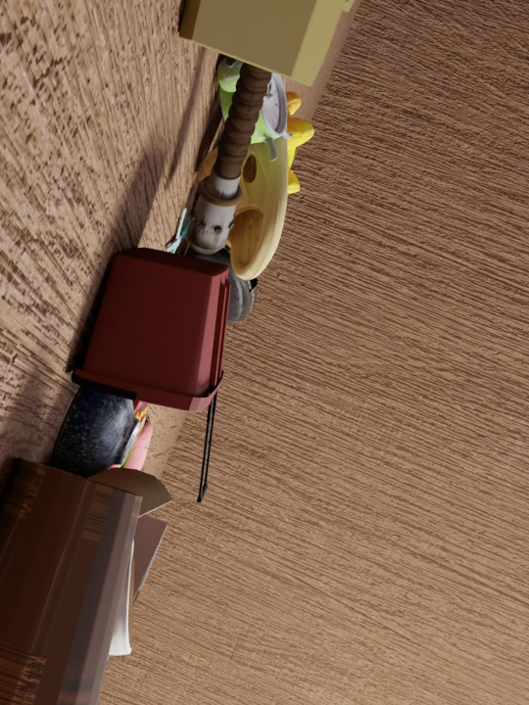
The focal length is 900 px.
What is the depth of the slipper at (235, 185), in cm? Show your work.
Edges: (272, 72), (231, 283)
Real span across the line of sight ≈ 23.1 cm
Apparent span = √((272 − 231)² + (283 − 72)²) = 215 px
Depth = focal length × real span / apparent span = 900 × 23.1 / 215 = 96.7 cm
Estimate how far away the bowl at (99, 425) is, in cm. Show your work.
Edges: (112, 393), (78, 475)
Real span across the line of sight ≈ 8.6 cm
Apparent span = √((112 − 78)² + (475 − 393)²) = 89 px
Depth = focal length × real span / apparent span = 900 × 8.6 / 89 = 87.0 cm
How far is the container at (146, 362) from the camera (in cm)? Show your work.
Edges: (229, 281), (199, 498)
Real span across the line of sight ≈ 19.1 cm
Apparent span = √((229 − 199)² + (498 − 281)²) = 219 px
Depth = focal length × real span / apparent span = 900 × 19.1 / 219 = 78.5 cm
